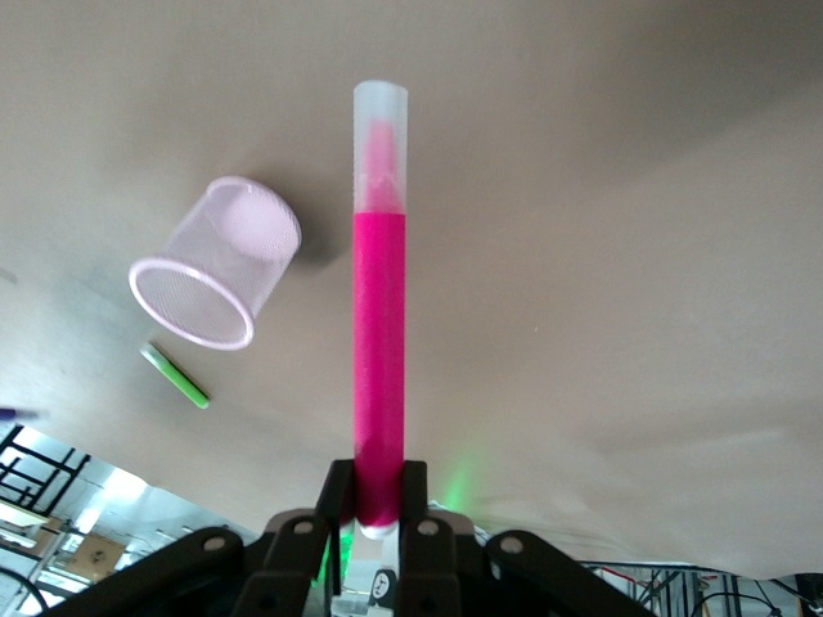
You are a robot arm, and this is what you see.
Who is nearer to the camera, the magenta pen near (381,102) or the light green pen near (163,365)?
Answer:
magenta pen
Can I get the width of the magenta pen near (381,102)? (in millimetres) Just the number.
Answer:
14
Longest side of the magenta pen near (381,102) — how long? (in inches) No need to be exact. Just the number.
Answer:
5
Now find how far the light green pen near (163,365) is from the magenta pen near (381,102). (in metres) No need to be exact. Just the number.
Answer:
0.61
